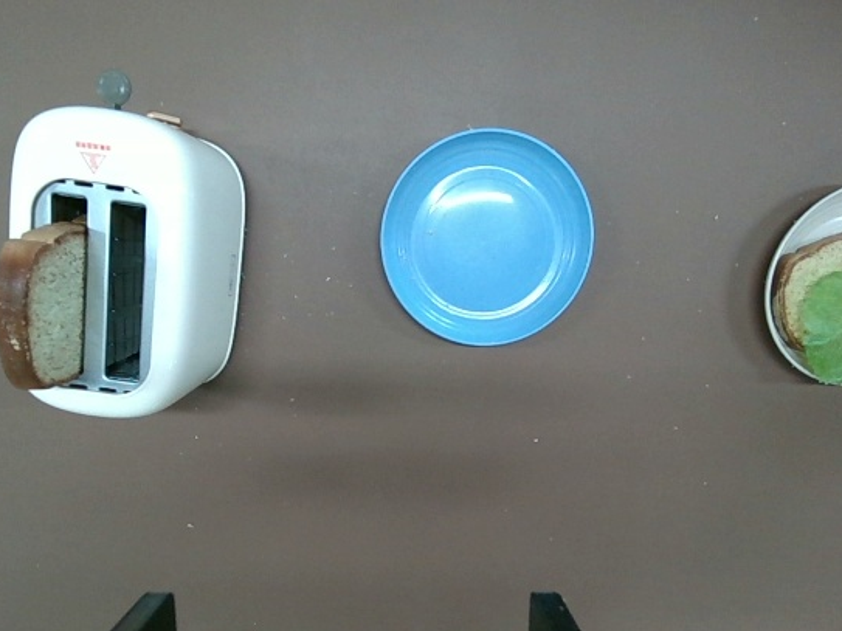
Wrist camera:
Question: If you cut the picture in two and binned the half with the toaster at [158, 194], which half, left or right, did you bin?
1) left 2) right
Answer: 1)

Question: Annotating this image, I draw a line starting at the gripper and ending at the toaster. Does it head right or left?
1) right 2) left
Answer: 2)

